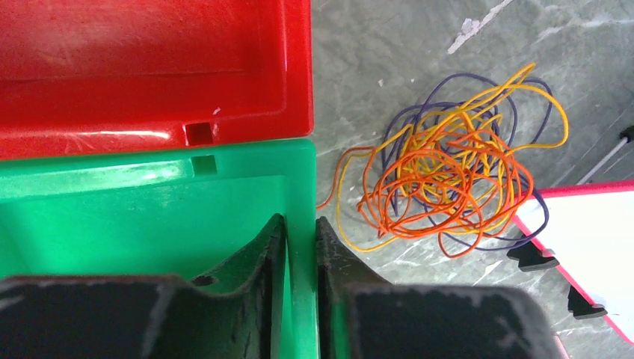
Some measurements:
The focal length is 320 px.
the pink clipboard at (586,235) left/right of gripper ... Right.
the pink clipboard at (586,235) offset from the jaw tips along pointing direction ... 1.8 inches.
